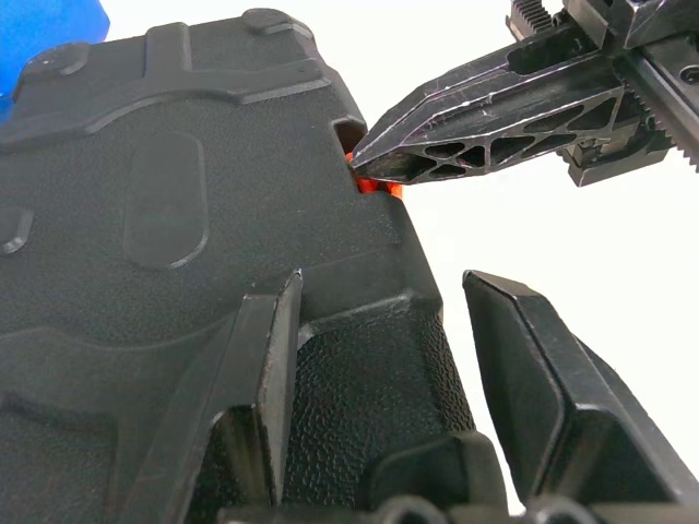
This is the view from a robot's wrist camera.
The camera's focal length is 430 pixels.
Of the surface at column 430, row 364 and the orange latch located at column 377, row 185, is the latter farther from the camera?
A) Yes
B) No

A)

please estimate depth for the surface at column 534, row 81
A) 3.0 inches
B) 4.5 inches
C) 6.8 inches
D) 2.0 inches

B)

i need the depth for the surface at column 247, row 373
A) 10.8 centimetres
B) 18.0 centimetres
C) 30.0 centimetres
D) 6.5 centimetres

D)

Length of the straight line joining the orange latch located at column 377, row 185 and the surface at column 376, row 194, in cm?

1.3 centimetres

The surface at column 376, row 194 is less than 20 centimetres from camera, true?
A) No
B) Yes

B)

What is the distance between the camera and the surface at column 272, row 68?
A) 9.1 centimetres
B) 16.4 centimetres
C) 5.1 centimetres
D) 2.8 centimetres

B)

